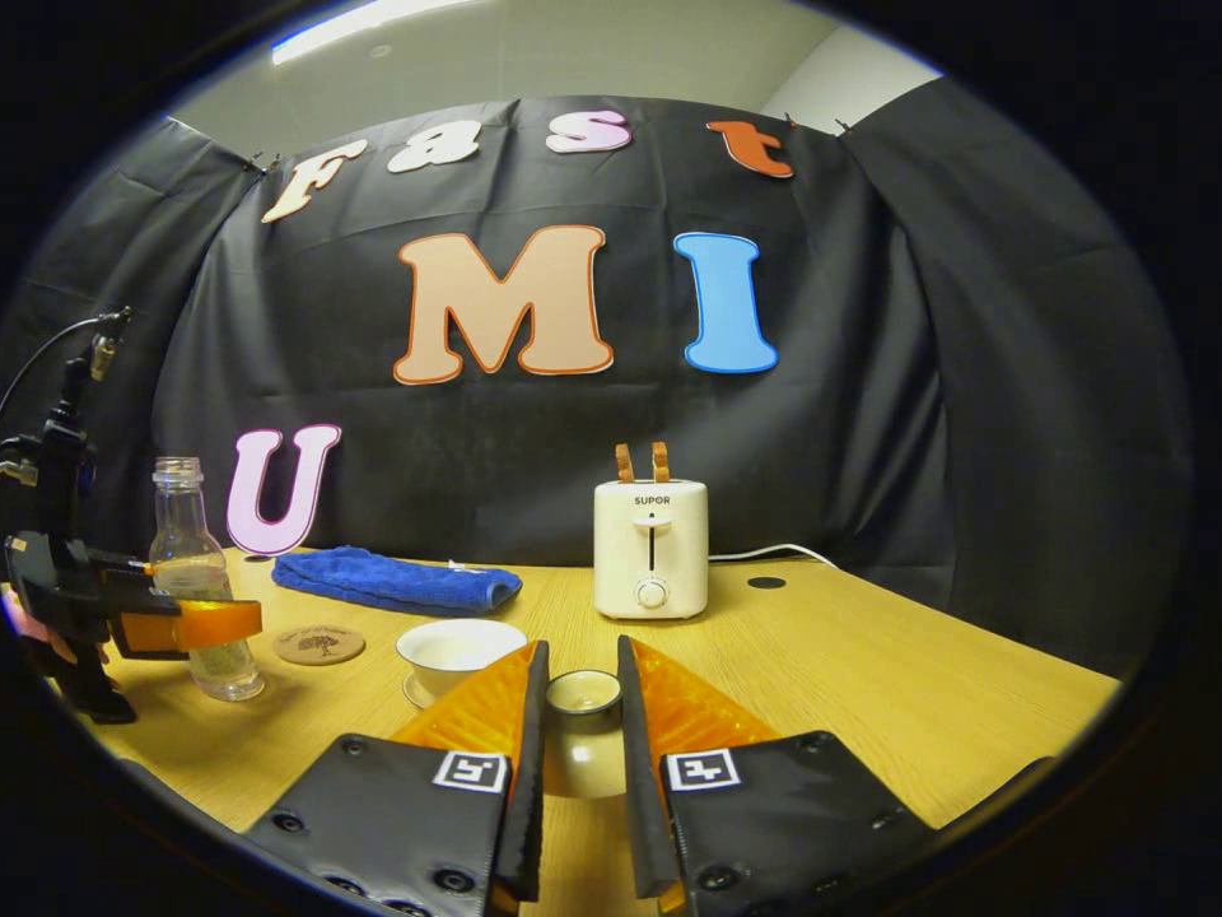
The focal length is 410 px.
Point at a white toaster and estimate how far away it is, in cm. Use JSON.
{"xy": [652, 526], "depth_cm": 43.5}
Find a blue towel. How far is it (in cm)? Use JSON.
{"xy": [346, 575], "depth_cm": 48.4}
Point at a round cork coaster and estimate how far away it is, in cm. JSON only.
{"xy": [317, 645], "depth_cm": 30.2}
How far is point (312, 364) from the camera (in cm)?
72.4
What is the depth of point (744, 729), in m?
0.074
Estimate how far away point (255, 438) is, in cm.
73.1
